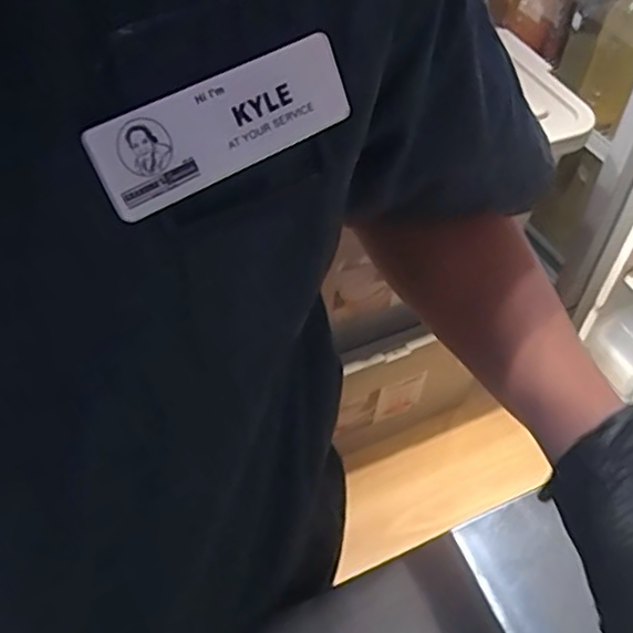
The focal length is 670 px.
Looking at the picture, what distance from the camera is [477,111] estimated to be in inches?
11.45

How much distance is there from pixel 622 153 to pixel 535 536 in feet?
2.684

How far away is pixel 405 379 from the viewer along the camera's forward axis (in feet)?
4.321

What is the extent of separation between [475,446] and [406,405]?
0.177 metres

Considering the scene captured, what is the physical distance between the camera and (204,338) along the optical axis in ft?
0.745

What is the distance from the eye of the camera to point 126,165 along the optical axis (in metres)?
0.174

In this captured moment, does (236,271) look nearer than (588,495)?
Yes

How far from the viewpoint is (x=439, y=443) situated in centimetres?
145.2

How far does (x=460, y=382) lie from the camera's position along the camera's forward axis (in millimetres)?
1509

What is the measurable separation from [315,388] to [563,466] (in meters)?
0.142

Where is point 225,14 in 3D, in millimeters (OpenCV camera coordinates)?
(-25, -82, 182)

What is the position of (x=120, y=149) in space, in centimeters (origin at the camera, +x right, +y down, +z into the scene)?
(-5.0, -4.3, 17.2)

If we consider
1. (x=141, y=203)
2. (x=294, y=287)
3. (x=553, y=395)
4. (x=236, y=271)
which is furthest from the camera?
(x=553, y=395)

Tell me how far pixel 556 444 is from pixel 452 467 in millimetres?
1102

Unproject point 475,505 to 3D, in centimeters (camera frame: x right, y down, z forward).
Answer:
(32.1, 38.2, 135.6)

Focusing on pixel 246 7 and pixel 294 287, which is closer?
pixel 246 7

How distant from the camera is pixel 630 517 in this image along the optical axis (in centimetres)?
31.7

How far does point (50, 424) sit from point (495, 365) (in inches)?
9.89

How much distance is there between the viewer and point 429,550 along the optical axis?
58.6 cm

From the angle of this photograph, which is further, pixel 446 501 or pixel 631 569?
pixel 446 501

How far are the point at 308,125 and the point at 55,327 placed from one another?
9.5cm

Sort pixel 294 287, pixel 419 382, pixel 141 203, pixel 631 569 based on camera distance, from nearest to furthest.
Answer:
pixel 141 203
pixel 294 287
pixel 631 569
pixel 419 382

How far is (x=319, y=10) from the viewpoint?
0.643ft
